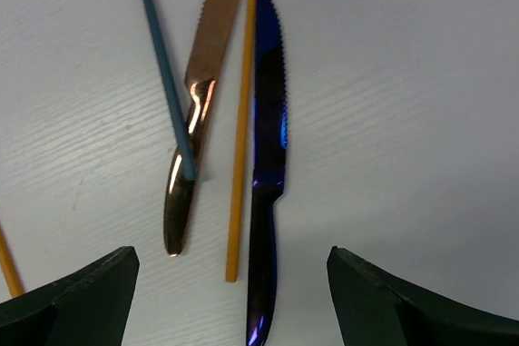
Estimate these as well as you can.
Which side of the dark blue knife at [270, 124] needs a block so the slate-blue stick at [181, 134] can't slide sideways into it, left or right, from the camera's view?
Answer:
left
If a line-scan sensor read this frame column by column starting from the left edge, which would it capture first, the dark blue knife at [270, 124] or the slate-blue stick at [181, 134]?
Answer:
the slate-blue stick
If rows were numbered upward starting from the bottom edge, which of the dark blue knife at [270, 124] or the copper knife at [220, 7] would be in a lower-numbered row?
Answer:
the dark blue knife
